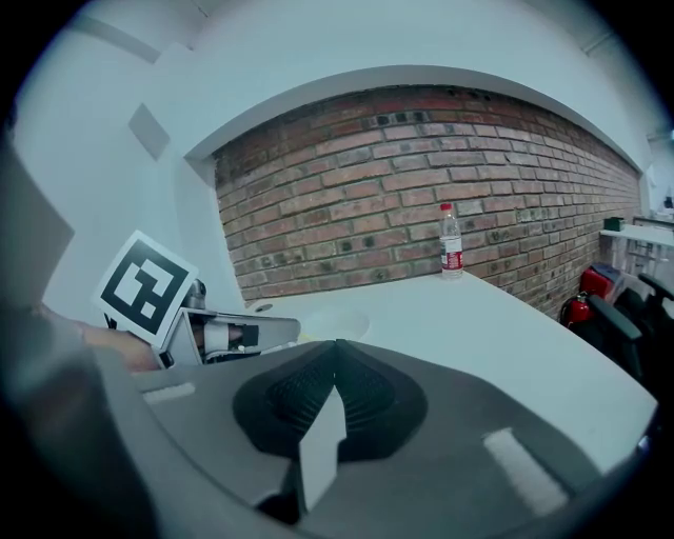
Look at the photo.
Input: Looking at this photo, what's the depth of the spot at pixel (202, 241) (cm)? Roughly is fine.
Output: The spot at pixel (202, 241) sits 52 cm from the camera.
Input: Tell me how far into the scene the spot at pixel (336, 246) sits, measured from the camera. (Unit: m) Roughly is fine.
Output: Seen from the camera, the spot at pixel (336, 246) lies at a depth of 0.55 m.
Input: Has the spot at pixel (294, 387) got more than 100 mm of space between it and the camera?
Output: No.
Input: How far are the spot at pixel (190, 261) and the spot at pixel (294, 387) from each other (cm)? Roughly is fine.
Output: The 3D distance between the spot at pixel (190, 261) and the spot at pixel (294, 387) comes to 66 cm.
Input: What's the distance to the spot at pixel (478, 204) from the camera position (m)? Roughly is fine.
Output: The camera sees the spot at pixel (478, 204) at a depth of 0.43 m.
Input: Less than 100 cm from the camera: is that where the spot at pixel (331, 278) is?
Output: Yes.
